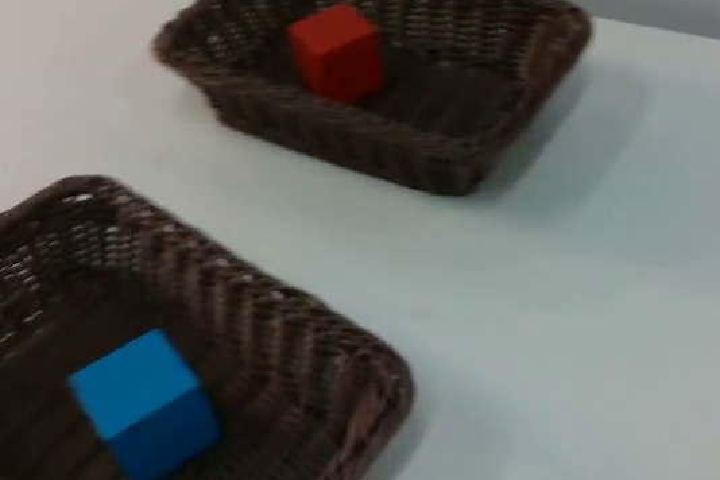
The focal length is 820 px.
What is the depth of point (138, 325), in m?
0.51
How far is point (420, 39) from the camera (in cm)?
68.0
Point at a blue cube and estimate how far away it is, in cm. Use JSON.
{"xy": [142, 397], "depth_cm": 41.1}
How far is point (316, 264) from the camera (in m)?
0.55
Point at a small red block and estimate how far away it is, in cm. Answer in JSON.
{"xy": [333, 43], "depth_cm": 60.1}
